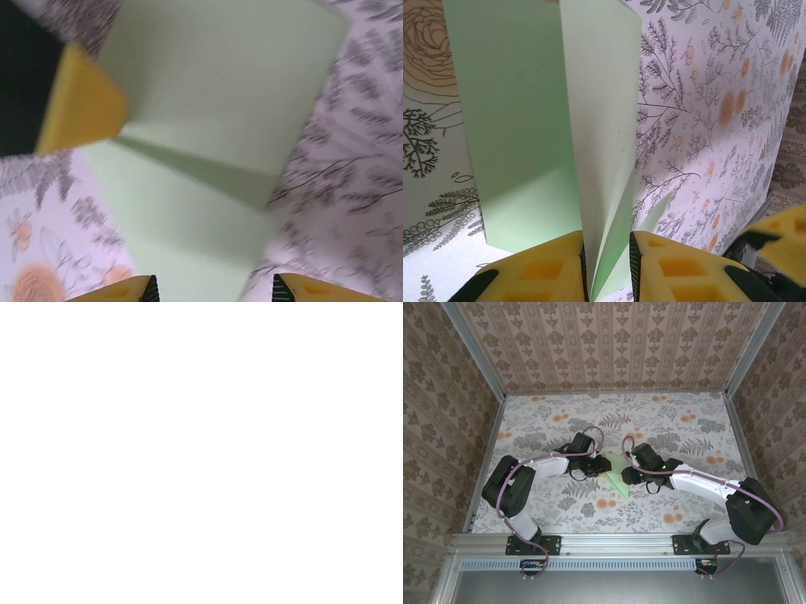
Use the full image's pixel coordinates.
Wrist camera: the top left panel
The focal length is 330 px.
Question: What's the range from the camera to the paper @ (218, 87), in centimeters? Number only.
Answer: 18.5

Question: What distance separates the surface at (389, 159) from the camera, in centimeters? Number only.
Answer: 14.8

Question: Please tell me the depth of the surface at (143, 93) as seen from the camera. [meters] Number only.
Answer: 0.201

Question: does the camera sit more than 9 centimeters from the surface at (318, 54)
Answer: yep

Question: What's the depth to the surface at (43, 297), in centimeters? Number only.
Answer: 19.8

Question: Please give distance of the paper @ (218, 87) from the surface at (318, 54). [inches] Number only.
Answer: 2.2

